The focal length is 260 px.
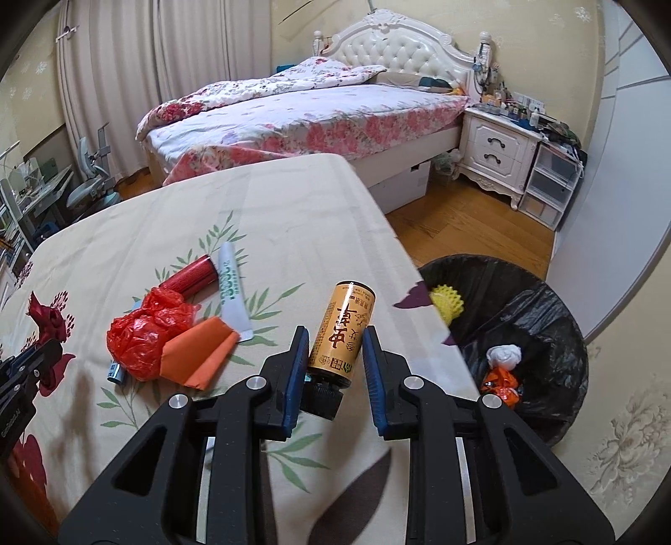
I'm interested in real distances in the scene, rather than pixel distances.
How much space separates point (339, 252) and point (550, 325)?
30.0 centimetres

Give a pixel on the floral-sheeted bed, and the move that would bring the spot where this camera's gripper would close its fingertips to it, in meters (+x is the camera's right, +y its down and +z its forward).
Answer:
(294,218), offset (-0.047, -0.092, 0.141)

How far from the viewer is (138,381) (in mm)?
141

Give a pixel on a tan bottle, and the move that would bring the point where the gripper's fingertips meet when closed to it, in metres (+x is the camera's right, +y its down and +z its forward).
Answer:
(342, 331), offset (0.001, -0.008, -0.012)

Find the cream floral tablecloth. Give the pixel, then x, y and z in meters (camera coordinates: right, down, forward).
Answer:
(273, 210), at (-0.072, -0.069, 0.283)

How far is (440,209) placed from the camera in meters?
1.40

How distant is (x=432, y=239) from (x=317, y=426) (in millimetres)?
1217

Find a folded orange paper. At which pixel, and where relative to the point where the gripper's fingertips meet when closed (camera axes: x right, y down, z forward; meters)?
(201, 350), offset (-0.090, 0.017, 0.020)

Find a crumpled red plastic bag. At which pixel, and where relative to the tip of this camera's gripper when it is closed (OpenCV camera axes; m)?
(143,331), offset (-0.126, 0.003, 0.000)

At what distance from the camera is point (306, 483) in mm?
106

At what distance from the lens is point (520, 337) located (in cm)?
28.1

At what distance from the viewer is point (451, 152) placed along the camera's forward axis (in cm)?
141.6

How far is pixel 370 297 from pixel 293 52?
3.58 m

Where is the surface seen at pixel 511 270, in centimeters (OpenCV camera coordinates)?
(25.0, 0.0, 30.9)

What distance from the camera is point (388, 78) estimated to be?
60.57 inches

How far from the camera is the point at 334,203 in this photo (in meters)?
0.29

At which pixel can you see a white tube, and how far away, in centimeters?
[232, 289], 19.1 centimeters

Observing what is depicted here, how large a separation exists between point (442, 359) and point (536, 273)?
1293mm

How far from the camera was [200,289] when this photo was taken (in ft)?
0.66

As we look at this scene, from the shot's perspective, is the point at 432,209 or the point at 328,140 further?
the point at 432,209

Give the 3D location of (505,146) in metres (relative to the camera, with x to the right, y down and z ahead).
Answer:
(1.068, -0.785, 1.243)

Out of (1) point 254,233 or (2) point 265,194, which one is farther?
(2) point 265,194

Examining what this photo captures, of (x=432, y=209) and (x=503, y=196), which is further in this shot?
(x=503, y=196)
